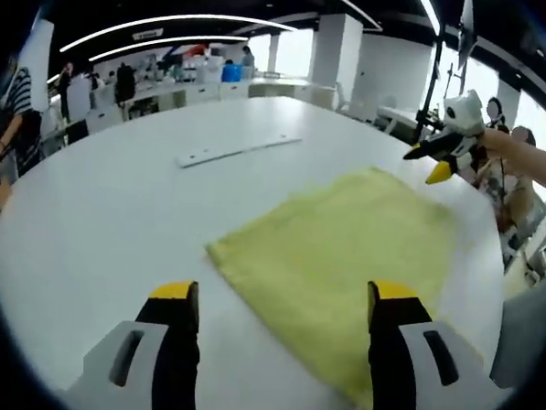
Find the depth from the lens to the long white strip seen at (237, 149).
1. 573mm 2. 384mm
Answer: 2.
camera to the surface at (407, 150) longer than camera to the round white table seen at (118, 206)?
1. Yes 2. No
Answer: 1.
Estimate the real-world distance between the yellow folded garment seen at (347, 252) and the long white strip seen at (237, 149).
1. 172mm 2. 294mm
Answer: 2.
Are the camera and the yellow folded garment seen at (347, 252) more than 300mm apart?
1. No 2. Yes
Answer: 1.
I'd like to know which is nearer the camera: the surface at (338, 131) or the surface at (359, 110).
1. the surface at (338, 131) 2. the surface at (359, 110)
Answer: 1.
